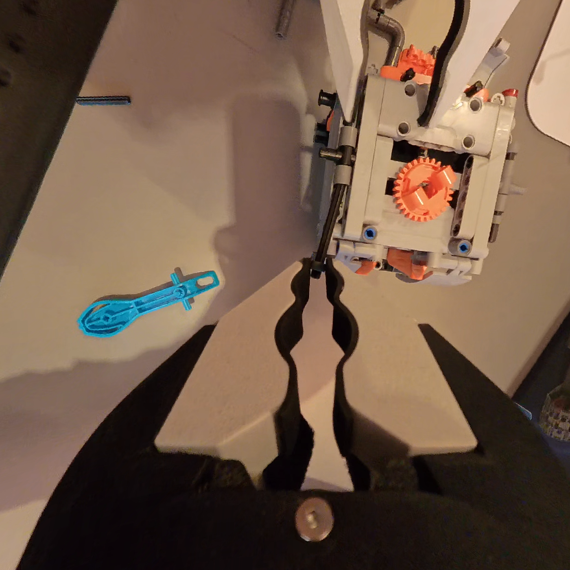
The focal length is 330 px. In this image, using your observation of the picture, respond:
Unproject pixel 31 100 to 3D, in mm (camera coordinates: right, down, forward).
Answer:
(-147, -110, 215)

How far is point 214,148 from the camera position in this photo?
24.0cm

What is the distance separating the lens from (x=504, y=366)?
278mm

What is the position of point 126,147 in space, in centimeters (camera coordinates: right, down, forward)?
(-10.4, -9.3, 23.7)

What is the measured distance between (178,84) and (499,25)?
0.643 feet

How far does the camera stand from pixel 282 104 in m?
0.238

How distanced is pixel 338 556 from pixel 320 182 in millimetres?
235

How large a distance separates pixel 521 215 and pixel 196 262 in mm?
268

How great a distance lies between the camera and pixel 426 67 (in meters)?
0.164

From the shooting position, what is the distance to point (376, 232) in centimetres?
14.9

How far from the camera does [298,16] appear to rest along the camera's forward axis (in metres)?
0.230

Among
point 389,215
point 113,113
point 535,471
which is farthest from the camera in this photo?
point 113,113

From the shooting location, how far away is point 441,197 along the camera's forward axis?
0.149 meters

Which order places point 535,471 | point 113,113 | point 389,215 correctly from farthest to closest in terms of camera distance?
point 113,113, point 389,215, point 535,471

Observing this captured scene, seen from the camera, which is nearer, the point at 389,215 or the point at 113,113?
the point at 389,215

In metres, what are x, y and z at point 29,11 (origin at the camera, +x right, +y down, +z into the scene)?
(-0.141, -0.155, 0.206)

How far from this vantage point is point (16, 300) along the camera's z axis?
0.815 feet

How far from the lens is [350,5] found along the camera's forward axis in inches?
4.44

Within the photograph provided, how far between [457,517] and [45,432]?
306 millimetres

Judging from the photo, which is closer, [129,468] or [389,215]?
[129,468]

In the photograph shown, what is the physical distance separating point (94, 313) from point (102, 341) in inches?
0.98

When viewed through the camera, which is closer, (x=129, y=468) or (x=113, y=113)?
(x=129, y=468)

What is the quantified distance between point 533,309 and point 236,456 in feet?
1.025
